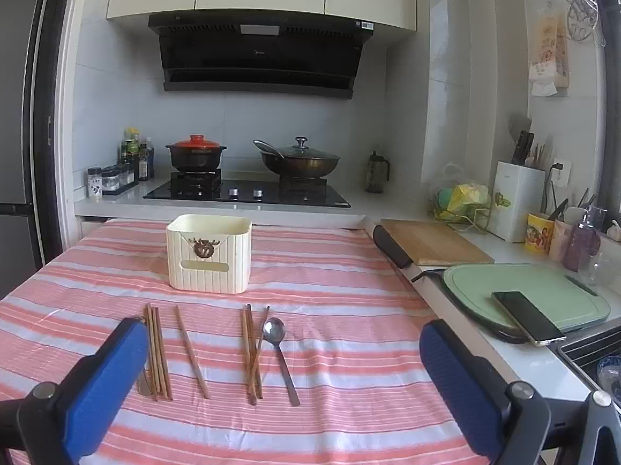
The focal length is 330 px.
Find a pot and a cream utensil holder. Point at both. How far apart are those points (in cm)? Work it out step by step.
Pot: pixel (298, 160), depth ≈ 118.4 cm
Cream utensil holder: pixel (206, 247), depth ≈ 60.2 cm
Gap in the image plane ≈ 33.8 cm
Depth gap = 118.4 − 60.2 = 58.2 cm
Total distance = √(gap in the image plane² + depth gap²) = √(33.8² + 58.2²) = 67.3 cm
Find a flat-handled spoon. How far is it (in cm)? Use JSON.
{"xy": [275, 329], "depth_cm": 50.6}
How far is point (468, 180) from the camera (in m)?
1.020
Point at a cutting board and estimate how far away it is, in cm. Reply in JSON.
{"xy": [432, 244], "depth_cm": 74.5}
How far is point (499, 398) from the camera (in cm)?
6.3
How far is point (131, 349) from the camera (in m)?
0.102
